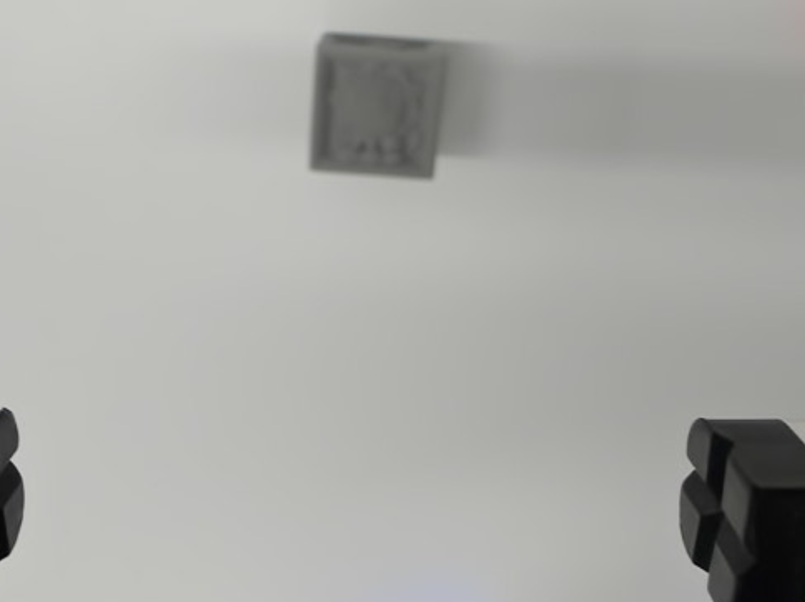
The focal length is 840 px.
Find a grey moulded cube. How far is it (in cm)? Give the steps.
Position in the image: (380, 87)
Edges: (313, 100), (441, 110)
Span in pixels = √((441 − 313)² + (110 − 100)²) = 128 px
Actual span ≈ 5.3 cm
Depth = focal length × actual span / span in pixels = 840 × 5.3 / 128 = 34.8 cm
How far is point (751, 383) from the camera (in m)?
0.44
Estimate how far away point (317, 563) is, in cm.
48.1
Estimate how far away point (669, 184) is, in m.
0.41
